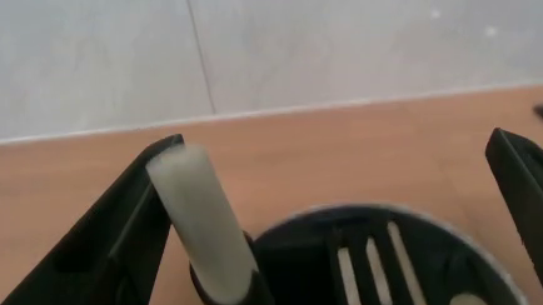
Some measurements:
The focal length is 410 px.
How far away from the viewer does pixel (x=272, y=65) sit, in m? It's roughly 0.670 meters from the lens.
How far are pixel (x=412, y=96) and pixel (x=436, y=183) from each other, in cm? About 24.2 centimeters apart.
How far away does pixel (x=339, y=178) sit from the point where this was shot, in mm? Roughly 540 millimeters from the viewpoint.
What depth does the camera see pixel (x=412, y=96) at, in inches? 28.2 inches or so.
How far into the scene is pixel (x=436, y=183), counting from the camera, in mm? About 523 millimeters from the camera.
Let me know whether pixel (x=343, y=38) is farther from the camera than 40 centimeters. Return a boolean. true
